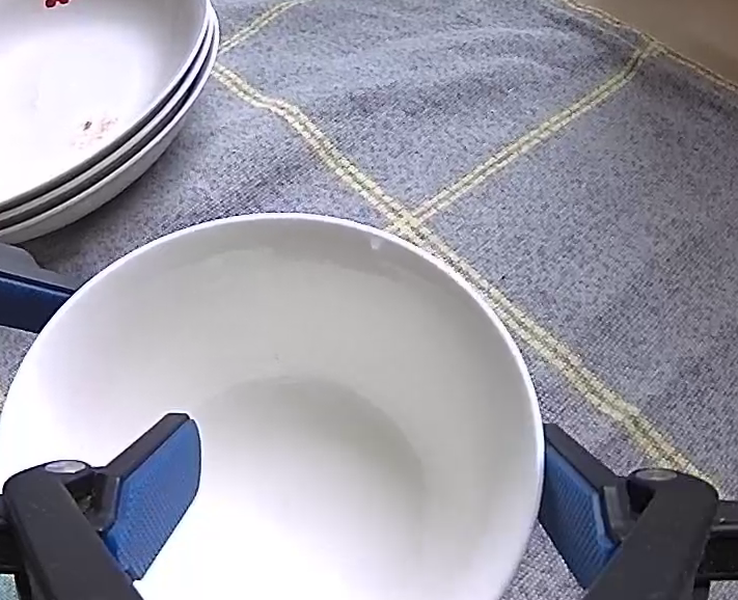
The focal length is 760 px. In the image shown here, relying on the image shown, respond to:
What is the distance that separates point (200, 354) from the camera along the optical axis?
0.524 ft

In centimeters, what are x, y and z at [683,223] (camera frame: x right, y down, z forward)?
(11.1, -2.6, 25.5)

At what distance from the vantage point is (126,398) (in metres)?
0.154

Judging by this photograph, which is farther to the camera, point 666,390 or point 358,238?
point 666,390

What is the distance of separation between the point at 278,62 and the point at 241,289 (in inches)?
7.93

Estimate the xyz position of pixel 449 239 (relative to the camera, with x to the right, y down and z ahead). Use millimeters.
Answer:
(28, -21, 267)

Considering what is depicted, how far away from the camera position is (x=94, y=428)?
14.9 centimetres

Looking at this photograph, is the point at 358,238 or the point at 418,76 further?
the point at 418,76

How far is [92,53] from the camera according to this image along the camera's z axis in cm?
33.4

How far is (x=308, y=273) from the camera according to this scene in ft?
0.526

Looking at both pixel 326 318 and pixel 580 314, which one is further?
pixel 580 314

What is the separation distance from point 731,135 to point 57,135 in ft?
0.928

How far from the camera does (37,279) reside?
0.503 ft

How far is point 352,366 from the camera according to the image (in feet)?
0.520

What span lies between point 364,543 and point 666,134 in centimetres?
21.5

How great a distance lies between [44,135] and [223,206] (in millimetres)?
100

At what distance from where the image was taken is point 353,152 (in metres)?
0.296

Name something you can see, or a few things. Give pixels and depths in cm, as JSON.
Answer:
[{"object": "grey mat", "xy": [651, 219], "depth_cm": 26.1}]
